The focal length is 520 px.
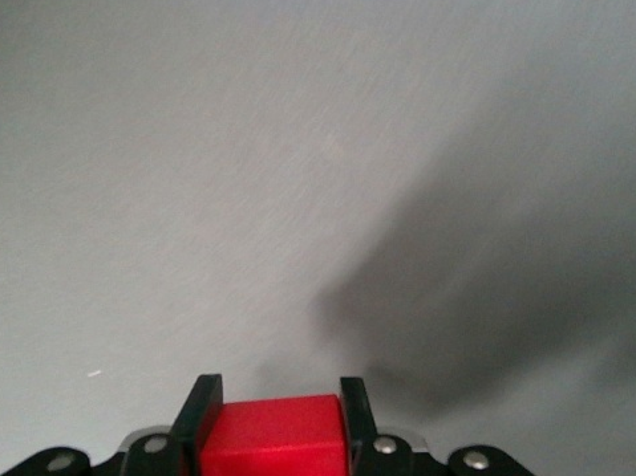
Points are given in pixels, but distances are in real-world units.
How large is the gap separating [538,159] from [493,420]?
8.7 cm

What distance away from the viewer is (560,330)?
15.8cm

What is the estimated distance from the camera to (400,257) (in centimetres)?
16.8

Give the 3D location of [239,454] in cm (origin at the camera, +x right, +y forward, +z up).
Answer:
(-1.8, 11.8, -5.0)

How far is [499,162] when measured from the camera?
0.496 ft

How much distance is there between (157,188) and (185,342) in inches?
2.49

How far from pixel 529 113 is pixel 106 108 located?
0.481 ft

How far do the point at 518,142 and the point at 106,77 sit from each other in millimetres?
145

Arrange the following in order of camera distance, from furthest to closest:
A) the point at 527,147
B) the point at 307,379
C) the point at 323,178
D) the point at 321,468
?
1. the point at 307,379
2. the point at 323,178
3. the point at 527,147
4. the point at 321,468

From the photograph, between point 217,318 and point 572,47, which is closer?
point 572,47

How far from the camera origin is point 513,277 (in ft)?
0.519

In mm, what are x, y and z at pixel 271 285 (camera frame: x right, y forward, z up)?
(-17, 187, -17)

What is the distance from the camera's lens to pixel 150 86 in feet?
0.597

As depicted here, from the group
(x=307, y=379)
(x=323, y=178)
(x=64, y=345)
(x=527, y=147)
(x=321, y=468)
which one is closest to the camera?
(x=321, y=468)

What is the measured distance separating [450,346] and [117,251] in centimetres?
13.4

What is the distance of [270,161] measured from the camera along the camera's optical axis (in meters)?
0.174

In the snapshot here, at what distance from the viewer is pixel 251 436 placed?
0.124 meters

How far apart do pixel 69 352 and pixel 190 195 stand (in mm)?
104

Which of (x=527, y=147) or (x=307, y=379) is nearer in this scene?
(x=527, y=147)

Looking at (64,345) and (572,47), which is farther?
(64,345)

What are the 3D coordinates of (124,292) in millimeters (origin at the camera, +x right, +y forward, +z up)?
(-80, 211, -23)

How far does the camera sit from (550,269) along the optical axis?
154mm

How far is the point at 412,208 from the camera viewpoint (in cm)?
16.3
